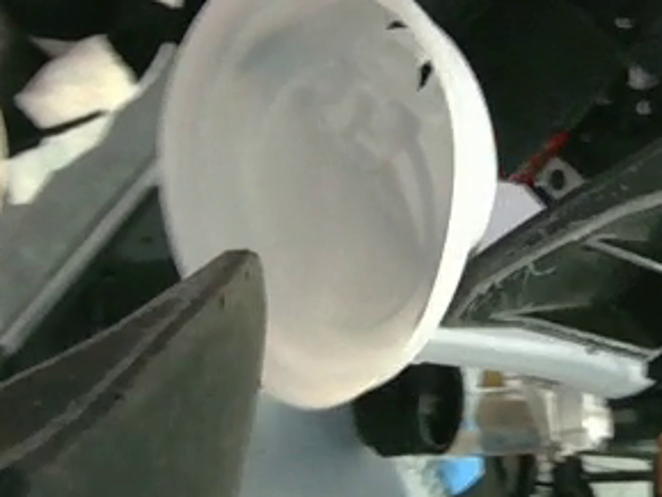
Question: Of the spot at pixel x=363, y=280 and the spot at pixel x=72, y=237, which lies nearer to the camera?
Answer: Should be the spot at pixel x=363, y=280.

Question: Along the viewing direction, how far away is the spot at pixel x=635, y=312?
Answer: I'd say 9.3 in.

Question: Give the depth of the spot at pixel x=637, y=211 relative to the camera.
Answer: Roughly 8.0 in.

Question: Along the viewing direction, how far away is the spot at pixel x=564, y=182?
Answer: Looks like 10.6 in.

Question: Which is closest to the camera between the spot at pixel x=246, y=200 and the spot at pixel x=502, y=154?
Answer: The closer one is the spot at pixel x=246, y=200.

